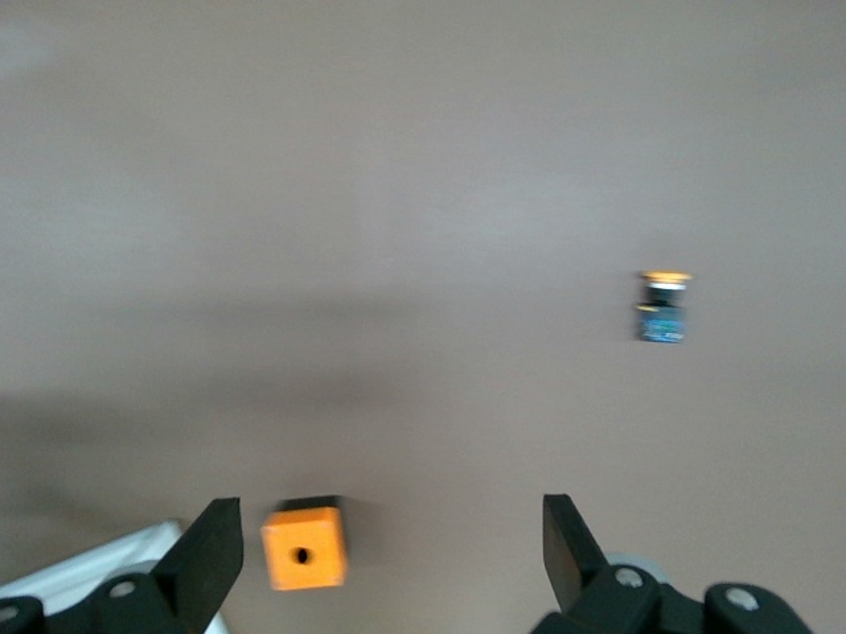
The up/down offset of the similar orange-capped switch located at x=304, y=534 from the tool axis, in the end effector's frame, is 8.7 inches down.
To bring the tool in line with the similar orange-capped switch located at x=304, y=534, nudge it left.
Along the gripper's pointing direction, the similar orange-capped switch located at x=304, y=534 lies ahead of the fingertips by 14.7 inches.
